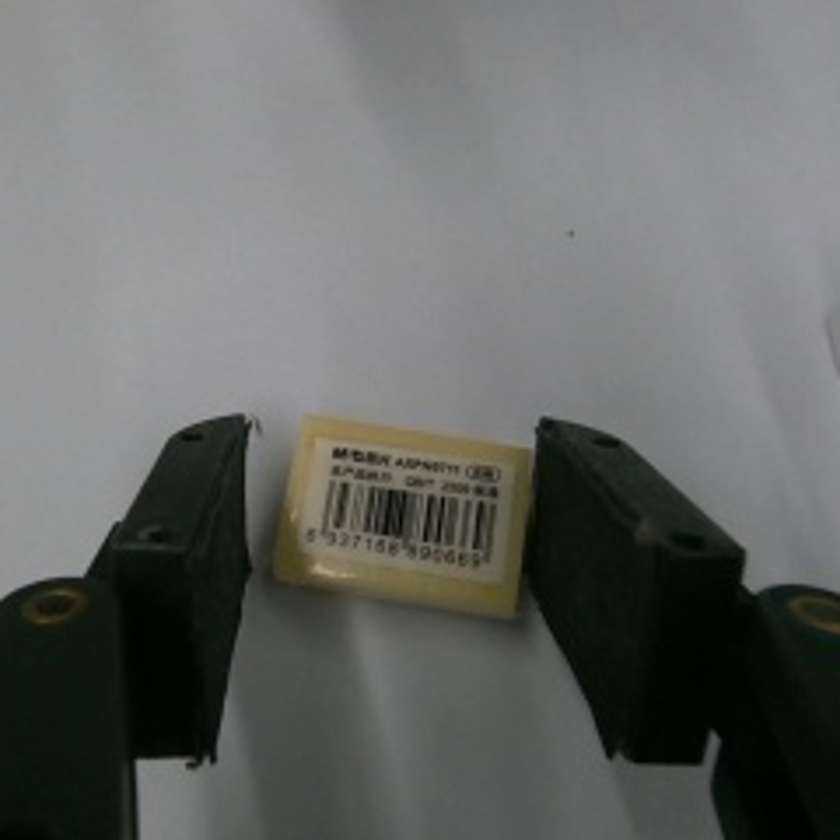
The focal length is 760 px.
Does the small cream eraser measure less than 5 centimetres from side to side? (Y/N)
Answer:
Y
